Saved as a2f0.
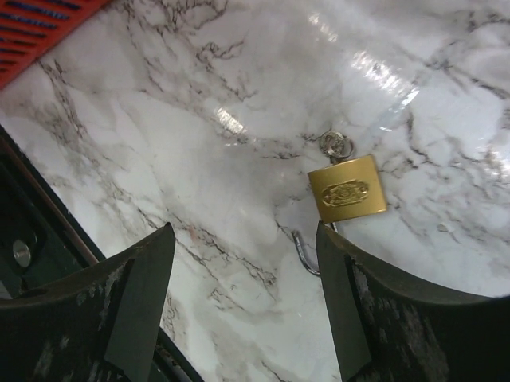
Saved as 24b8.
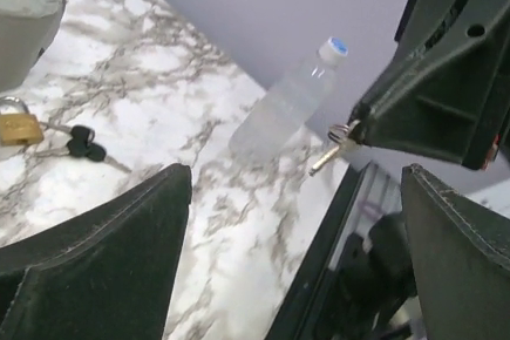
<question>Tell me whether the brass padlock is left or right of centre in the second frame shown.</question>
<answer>left</answer>
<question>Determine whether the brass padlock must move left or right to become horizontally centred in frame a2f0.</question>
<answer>left</answer>
